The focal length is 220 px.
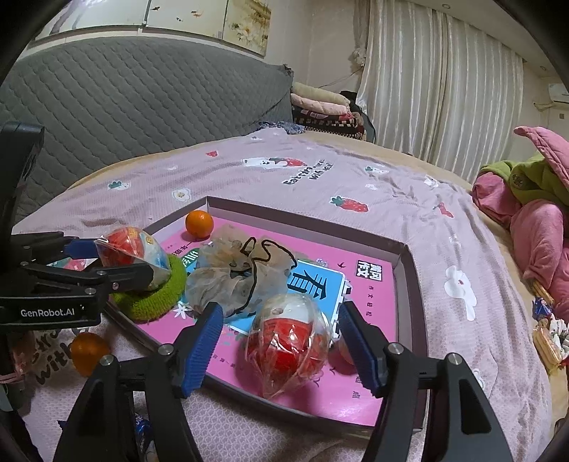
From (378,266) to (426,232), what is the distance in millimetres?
188

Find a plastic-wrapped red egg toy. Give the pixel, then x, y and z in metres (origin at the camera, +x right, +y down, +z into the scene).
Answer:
(131,256), at (-0.115, 0.006, 0.137)

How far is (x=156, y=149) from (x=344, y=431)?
94.9 cm

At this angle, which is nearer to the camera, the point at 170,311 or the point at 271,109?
the point at 170,311

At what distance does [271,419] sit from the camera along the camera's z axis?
10.7cm

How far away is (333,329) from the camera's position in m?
0.17

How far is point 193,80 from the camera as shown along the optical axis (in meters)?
0.72

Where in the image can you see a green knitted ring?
(157, 302)

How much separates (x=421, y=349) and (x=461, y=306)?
0.13m

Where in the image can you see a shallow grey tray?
[404,249]

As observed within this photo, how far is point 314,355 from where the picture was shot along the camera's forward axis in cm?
10.6

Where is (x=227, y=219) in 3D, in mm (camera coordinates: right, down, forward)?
(-83, -44, 323)

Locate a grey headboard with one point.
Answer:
(142, 99)

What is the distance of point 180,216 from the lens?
0.28 metres

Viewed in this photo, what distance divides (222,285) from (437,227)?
1.382 ft

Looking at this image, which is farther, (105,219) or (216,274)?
(105,219)

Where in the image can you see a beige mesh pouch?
(242, 277)

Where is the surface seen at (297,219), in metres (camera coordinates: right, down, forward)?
(0.020, -0.039, 0.292)

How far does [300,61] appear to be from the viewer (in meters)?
1.84

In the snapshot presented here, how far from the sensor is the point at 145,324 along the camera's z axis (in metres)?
0.15

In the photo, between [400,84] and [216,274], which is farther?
[400,84]

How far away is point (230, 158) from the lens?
577 millimetres
